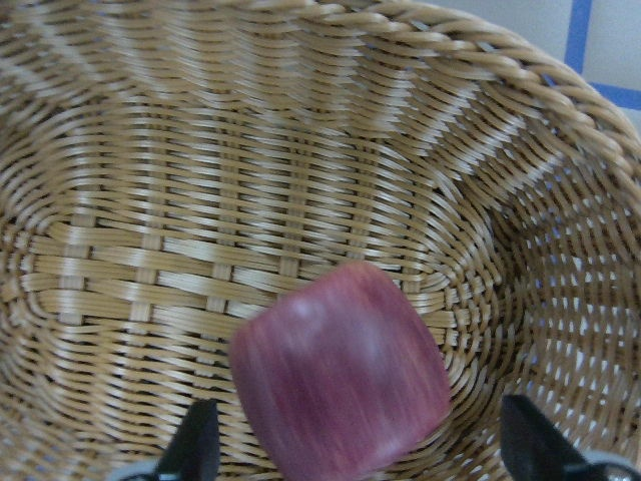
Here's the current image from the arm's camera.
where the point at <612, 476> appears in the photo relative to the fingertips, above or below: Below
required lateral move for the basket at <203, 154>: Left
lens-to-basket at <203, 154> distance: 21.9 centimetres
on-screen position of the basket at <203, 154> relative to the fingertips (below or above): Above
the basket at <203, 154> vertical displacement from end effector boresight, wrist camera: Up 9.3 centimetres
